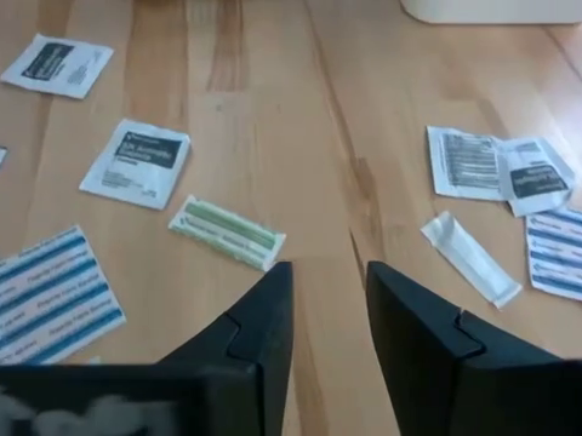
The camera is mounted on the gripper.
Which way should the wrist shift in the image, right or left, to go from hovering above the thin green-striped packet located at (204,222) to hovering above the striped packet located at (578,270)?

Right

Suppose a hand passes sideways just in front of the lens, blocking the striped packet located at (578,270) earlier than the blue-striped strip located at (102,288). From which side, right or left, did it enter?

Right

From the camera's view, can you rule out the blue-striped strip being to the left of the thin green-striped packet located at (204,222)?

No

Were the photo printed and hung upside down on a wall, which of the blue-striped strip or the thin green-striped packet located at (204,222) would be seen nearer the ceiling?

The blue-striped strip

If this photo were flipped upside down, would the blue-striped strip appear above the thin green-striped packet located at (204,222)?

Yes

